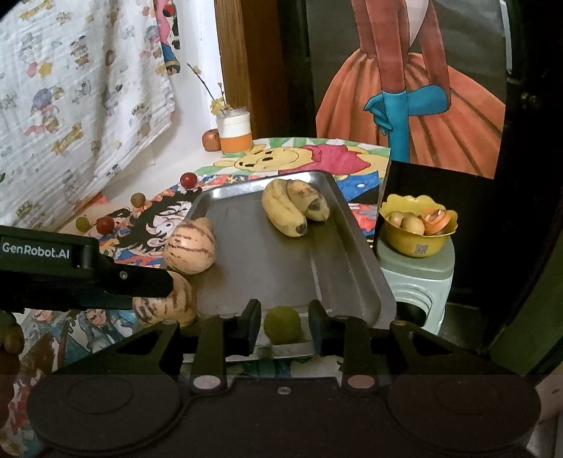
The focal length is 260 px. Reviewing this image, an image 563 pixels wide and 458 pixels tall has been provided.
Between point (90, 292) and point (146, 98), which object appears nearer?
point (90, 292)

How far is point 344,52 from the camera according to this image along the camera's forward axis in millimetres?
600

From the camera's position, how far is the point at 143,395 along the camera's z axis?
45 millimetres

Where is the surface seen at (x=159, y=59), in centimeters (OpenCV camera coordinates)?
(-27.7, -40.8, 43.0)

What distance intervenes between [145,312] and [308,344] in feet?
0.369

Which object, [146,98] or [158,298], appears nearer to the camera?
[158,298]

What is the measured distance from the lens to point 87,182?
378mm

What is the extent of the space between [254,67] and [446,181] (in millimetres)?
645

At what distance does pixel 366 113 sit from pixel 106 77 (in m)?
0.684

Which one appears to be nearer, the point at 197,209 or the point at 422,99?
the point at 197,209

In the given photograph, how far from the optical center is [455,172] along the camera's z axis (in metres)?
0.655

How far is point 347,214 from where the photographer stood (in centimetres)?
27.3

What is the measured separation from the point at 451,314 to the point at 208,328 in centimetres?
107.4

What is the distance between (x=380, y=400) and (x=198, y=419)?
39 mm

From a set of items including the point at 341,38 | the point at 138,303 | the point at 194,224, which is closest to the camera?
the point at 138,303

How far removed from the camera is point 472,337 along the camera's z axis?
0.769 metres

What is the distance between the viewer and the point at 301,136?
0.826 meters

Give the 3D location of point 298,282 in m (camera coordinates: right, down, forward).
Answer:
(0.012, 0.033, 0.223)

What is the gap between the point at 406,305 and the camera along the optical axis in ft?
2.210

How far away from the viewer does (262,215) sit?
32.9cm

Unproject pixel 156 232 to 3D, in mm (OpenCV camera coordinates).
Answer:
(-173, -15, 327)

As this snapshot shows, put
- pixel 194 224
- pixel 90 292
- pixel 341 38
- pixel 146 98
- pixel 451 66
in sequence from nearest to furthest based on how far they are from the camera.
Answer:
pixel 90 292
pixel 194 224
pixel 146 98
pixel 451 66
pixel 341 38

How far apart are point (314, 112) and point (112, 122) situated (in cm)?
58.9
